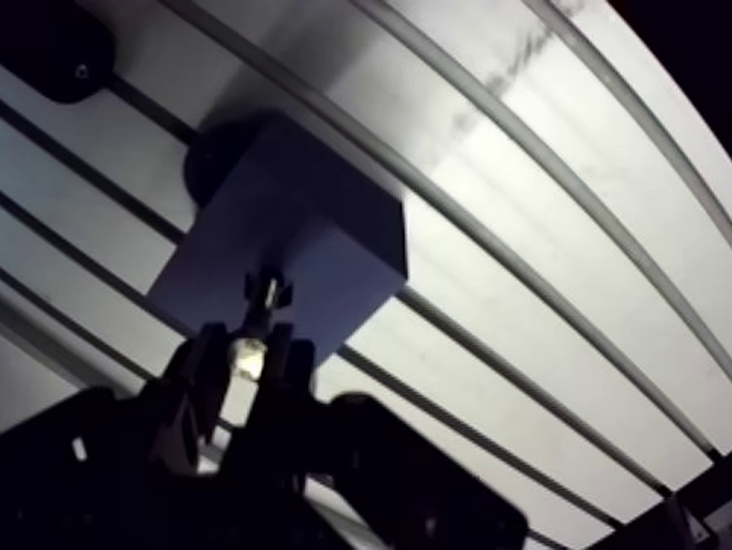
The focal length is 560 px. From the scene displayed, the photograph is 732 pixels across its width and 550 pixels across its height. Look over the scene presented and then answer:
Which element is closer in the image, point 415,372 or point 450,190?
point 450,190

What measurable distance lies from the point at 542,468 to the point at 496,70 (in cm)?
26.4

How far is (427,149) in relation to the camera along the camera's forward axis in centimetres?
25.1

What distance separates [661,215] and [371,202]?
0.15m

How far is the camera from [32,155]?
0.26m

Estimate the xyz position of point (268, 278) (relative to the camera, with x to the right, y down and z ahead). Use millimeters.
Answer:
(-35, 1, 199)

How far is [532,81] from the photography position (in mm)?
232

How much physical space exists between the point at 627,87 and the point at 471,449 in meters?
0.24

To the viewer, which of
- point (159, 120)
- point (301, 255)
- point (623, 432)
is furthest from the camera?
point (623, 432)

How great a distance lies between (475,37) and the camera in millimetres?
224

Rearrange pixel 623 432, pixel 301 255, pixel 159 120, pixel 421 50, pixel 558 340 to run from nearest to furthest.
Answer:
pixel 301 255
pixel 421 50
pixel 159 120
pixel 558 340
pixel 623 432

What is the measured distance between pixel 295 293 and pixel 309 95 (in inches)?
3.78

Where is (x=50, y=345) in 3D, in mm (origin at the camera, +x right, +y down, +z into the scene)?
(-203, 45, 318)

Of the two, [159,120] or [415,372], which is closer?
[159,120]

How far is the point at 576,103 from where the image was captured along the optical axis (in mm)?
236

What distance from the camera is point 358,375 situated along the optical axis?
320 millimetres

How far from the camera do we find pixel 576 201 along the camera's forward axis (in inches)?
10.27

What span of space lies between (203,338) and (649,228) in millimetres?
226

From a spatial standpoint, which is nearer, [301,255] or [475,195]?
[301,255]

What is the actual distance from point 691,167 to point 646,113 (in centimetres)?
4.2

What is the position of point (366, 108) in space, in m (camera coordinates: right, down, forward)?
(0.000, -0.074, 0.243)

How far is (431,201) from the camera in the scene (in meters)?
0.27

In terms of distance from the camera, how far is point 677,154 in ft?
0.82
